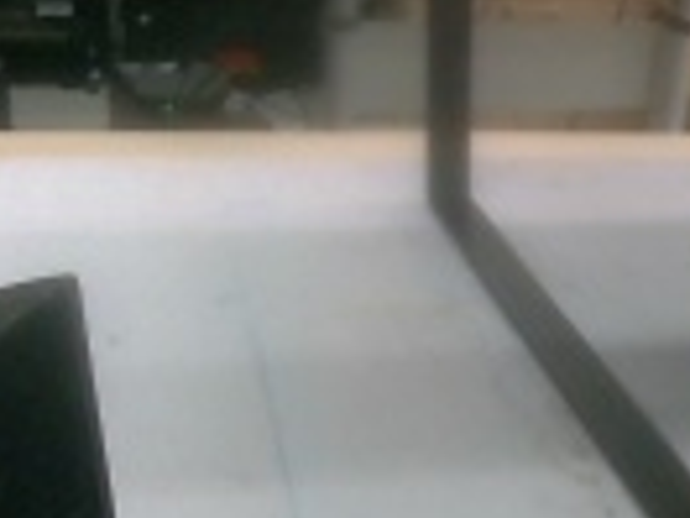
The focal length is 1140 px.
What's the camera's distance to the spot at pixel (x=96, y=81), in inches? 109.7
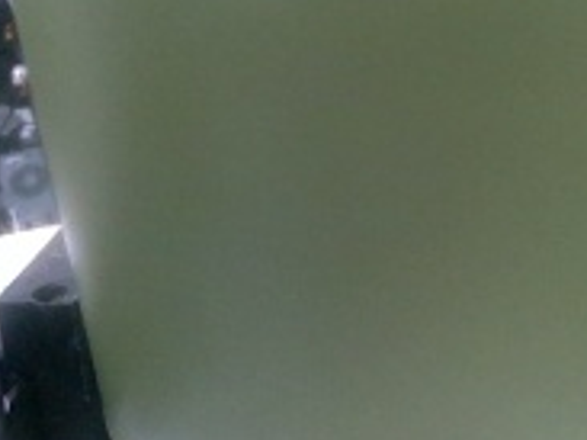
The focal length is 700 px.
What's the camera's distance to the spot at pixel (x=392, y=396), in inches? 2.6
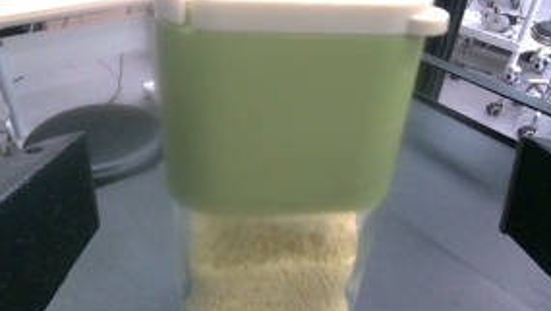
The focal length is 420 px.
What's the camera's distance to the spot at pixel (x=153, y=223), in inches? 15.7
